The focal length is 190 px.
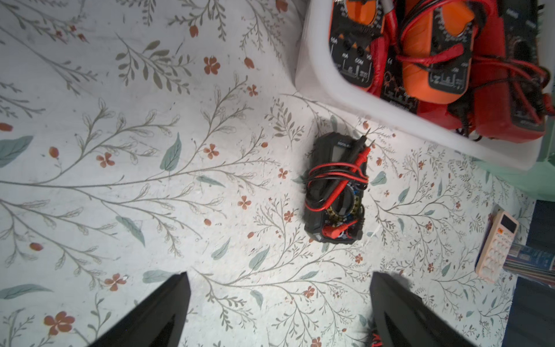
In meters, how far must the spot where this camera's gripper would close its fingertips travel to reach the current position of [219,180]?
0.133

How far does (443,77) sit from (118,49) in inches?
12.25

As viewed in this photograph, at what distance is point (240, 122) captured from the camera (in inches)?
8.22

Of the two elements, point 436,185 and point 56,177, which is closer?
point 56,177

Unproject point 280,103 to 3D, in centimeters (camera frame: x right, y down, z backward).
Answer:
(0.4, -7.5, -22.4)

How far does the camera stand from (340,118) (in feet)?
0.848

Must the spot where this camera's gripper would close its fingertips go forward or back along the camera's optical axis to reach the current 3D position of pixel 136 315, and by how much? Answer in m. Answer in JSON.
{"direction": "back", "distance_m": 0.026}

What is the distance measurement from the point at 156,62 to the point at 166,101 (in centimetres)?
3.3

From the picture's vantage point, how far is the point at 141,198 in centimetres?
18.0

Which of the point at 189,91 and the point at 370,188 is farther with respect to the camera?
the point at 370,188

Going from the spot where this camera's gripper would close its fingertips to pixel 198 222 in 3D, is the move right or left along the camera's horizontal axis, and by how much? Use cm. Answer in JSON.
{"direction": "left", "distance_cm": 8.1}

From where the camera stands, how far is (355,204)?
0.233 meters

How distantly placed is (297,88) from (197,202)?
0.528 ft

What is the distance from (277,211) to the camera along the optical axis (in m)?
0.233

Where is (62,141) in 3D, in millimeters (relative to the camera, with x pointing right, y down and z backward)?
(-174, -25, -157)

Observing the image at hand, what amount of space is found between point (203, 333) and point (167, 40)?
0.916 ft

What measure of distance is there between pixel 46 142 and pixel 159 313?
0.173 metres

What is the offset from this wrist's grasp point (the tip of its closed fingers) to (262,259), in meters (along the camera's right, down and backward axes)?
(-0.017, 0.045, -0.135)

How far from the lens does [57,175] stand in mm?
157

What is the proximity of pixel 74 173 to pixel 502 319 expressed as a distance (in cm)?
85.9

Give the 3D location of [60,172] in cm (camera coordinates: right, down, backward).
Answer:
(-17.6, -0.1, -15.8)

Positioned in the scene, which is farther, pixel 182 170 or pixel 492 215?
pixel 492 215

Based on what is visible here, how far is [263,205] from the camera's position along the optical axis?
225 mm

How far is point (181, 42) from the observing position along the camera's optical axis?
183mm

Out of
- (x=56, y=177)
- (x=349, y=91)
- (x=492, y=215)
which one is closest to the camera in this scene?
(x=349, y=91)

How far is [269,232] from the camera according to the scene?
231mm

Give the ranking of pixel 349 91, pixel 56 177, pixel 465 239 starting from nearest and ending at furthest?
pixel 349 91 < pixel 56 177 < pixel 465 239
